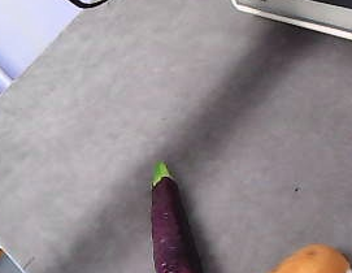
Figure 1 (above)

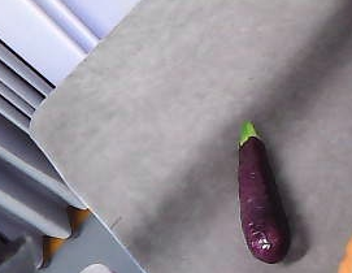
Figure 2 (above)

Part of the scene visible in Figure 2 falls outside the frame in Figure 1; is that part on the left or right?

Left

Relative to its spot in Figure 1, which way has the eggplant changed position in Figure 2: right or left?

Right

